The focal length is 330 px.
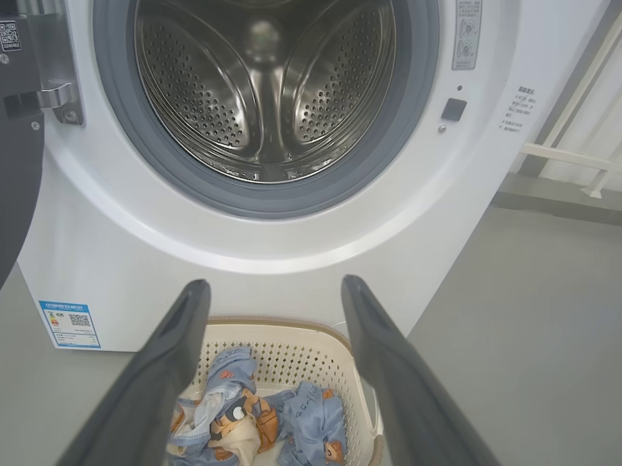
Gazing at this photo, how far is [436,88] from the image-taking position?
1.158ft

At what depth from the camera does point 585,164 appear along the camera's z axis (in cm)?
143.5

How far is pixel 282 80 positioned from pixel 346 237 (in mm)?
338

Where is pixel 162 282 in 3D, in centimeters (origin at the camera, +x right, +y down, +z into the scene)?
(-19.8, 6.6, 43.6)

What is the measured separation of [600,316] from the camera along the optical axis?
2.969 ft

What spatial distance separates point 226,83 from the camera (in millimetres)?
587

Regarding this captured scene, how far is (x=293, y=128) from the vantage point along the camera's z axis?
0.653 metres

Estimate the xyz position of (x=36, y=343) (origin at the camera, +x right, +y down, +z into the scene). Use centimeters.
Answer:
(-44.8, 18.1, 51.1)

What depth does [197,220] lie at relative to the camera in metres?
0.407

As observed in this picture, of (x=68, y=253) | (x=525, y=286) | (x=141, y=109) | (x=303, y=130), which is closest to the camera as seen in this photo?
(x=141, y=109)

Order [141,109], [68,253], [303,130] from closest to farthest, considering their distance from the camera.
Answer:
1. [141,109]
2. [68,253]
3. [303,130]

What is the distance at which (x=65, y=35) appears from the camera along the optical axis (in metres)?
0.254

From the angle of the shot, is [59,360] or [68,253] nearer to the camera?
[68,253]

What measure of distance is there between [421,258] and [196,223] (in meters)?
0.304

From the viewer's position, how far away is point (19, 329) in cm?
52.0

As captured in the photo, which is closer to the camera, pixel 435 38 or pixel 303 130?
pixel 435 38

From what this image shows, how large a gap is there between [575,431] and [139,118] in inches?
33.06

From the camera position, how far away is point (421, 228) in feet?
1.458

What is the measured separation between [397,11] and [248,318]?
1.361 ft

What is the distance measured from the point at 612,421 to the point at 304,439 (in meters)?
0.621

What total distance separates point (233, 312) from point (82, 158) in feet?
0.925

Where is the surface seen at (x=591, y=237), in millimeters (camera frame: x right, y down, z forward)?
(1021, 15, 1288)

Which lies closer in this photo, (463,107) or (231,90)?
(463,107)
